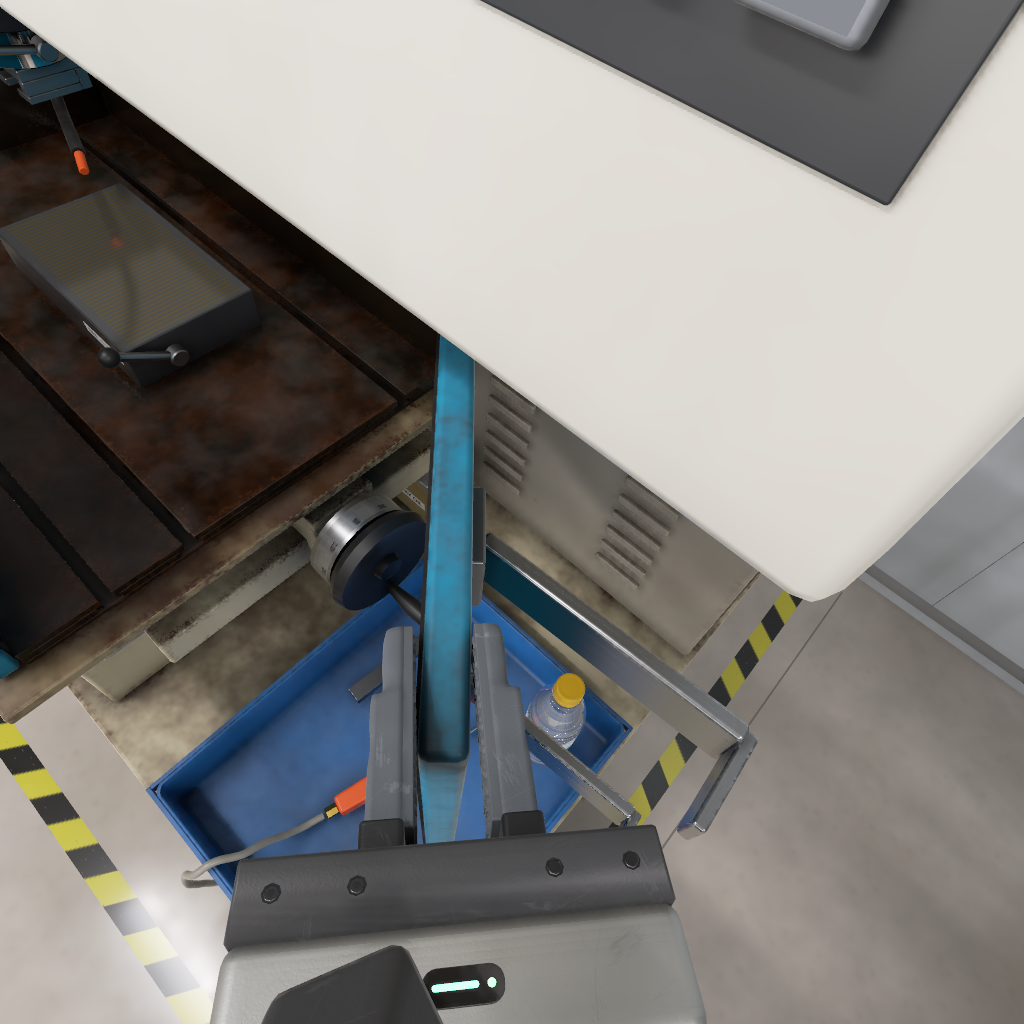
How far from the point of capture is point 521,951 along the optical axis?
0.520 ft

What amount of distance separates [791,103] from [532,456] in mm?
831

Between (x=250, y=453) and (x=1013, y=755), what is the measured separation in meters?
1.740

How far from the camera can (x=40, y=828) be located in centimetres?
125.2

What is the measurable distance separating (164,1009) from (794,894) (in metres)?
1.159

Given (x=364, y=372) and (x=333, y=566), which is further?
(x=364, y=372)

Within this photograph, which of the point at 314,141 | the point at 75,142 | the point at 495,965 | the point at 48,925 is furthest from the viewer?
the point at 48,925

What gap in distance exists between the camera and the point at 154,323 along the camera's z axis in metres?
0.686

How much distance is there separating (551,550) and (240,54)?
2.990 feet

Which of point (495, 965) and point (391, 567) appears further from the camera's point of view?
point (391, 567)

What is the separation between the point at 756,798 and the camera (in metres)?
1.406

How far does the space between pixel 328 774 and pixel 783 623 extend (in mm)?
1212

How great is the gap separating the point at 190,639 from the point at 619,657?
0.547 metres

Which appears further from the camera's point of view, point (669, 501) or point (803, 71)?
point (669, 501)

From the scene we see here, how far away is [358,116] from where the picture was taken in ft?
0.400

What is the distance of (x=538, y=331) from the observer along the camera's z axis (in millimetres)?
116

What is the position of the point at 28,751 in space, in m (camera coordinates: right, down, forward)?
(-0.956, 0.474, 1.321)

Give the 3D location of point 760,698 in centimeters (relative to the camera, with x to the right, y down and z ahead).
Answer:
(56.8, 42.6, 152.7)

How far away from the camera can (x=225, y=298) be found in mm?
716

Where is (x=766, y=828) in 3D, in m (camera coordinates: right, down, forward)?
(0.524, 0.651, 1.375)

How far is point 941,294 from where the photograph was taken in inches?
3.07

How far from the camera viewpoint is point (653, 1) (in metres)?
0.083

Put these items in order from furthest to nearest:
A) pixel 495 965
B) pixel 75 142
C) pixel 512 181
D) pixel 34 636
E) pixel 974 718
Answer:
1. pixel 974 718
2. pixel 75 142
3. pixel 34 636
4. pixel 495 965
5. pixel 512 181
